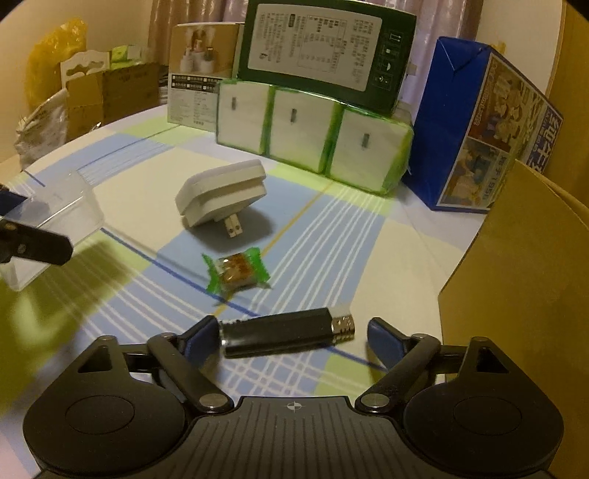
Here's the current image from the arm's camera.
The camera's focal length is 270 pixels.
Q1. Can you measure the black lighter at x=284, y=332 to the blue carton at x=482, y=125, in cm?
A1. 31.8 centimeters

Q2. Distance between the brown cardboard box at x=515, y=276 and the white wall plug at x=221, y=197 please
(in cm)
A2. 18.8 centimeters

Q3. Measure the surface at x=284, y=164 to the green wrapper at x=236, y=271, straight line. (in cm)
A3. 20.5 centimeters

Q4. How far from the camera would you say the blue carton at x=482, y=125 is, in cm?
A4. 24.5 centimeters

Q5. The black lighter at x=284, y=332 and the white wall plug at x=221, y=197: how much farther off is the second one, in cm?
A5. 3.0 centimeters

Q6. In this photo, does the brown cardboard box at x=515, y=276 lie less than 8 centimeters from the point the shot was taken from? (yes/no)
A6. no

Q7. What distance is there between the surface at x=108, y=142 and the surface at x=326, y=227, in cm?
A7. 36.5 centimeters

